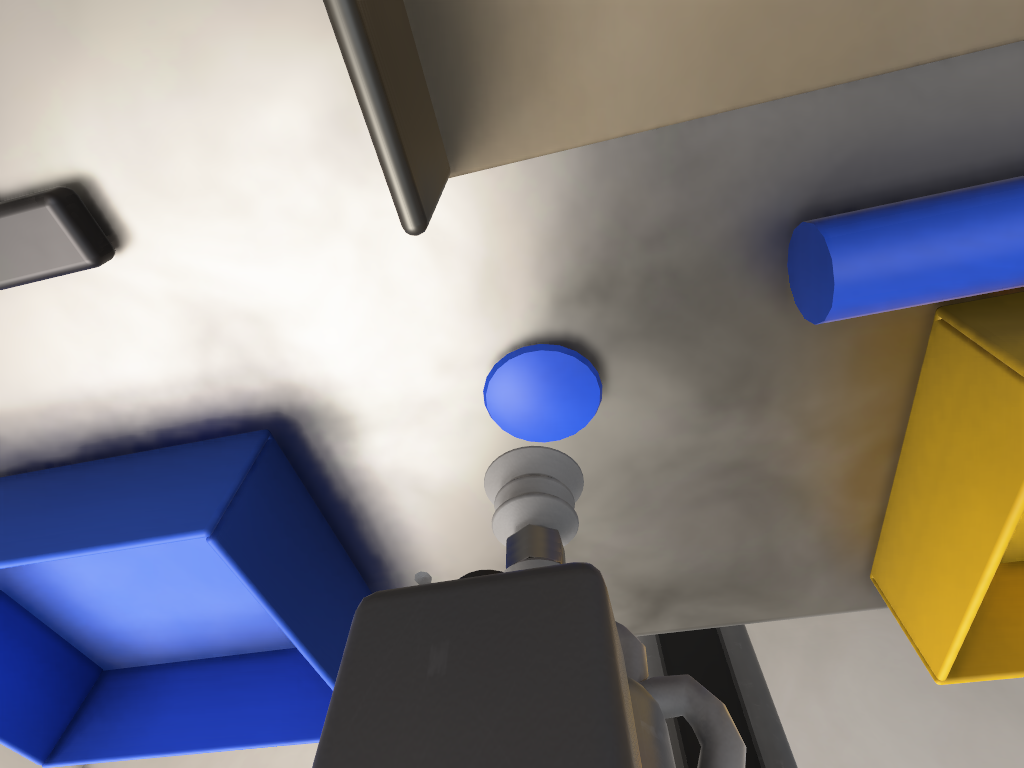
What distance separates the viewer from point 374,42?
84 mm

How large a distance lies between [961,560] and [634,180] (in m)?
0.152

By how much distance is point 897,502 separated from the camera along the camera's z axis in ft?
0.629

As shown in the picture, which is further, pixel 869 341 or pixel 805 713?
pixel 805 713

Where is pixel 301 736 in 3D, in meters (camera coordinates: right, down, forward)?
(-0.088, 0.147, 0.221)

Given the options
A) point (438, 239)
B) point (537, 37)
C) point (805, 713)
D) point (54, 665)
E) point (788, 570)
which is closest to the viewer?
point (537, 37)

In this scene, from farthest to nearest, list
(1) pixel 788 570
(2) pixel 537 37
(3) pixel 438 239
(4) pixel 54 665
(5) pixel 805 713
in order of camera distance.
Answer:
(5) pixel 805 713 → (4) pixel 54 665 → (1) pixel 788 570 → (3) pixel 438 239 → (2) pixel 537 37

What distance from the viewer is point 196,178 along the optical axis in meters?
0.135

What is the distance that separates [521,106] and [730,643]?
0.979 meters

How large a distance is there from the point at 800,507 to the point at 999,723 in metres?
1.620

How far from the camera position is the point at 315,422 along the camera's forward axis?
0.180 m

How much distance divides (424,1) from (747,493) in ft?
0.598

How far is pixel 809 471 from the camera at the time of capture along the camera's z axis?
0.191 metres

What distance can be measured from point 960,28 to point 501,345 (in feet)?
0.418

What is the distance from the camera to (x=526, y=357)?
0.519 ft

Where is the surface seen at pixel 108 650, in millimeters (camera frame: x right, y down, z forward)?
(-197, 130, 260)

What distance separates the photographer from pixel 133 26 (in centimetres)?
11.7

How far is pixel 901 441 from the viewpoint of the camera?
18.2cm

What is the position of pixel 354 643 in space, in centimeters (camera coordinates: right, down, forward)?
(-1.8, 3.0, 6.2)

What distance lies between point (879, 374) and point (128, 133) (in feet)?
0.722

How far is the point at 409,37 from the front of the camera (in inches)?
4.37
